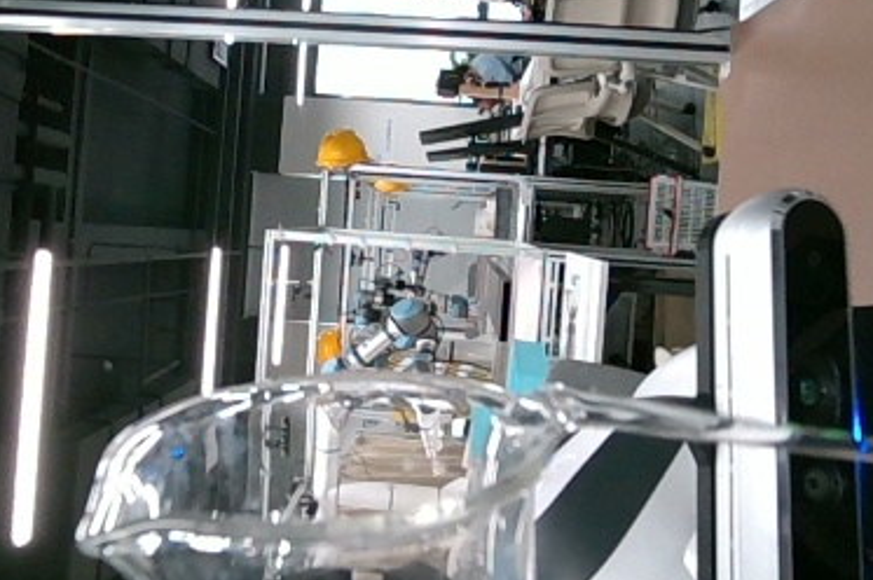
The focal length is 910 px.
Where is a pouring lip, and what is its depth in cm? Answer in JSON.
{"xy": [235, 532], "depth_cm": 10.1}
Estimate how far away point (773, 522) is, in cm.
16.1
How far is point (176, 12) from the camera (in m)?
1.28
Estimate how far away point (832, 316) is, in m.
0.17
